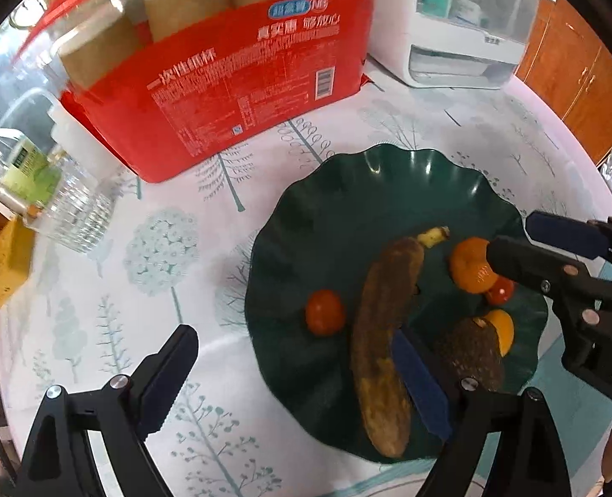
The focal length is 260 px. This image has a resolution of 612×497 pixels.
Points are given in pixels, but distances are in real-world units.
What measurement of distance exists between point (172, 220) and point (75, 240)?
0.135 meters

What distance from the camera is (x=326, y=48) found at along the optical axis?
186 mm

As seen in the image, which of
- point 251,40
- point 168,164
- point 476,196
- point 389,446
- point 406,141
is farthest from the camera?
point 406,141

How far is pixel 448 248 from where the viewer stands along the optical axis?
0.621ft

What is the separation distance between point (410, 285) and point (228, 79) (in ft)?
0.671

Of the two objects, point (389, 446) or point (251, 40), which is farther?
point (251, 40)

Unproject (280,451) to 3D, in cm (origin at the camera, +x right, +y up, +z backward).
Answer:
(-1.7, -14.8, -14.7)

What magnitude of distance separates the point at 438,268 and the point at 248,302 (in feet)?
0.468

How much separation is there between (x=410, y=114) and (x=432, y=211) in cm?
13.7

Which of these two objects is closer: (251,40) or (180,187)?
(251,40)

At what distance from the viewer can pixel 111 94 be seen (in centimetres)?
11.8

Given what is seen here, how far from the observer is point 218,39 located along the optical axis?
133 millimetres

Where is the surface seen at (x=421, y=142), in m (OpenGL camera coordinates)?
(0.124, 0.113, -0.241)

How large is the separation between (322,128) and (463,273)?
0.643 ft

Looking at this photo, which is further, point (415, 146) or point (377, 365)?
point (415, 146)

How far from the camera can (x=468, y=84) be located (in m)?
0.279

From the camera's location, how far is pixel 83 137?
194mm

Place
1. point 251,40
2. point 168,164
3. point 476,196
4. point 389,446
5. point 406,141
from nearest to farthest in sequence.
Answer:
point 389,446
point 251,40
point 476,196
point 168,164
point 406,141

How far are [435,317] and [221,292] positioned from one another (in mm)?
165

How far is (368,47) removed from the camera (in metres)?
0.278

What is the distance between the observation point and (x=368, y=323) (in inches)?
5.68

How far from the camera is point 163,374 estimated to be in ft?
0.240

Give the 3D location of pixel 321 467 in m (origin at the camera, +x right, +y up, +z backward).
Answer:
(0.014, -0.160, -0.140)
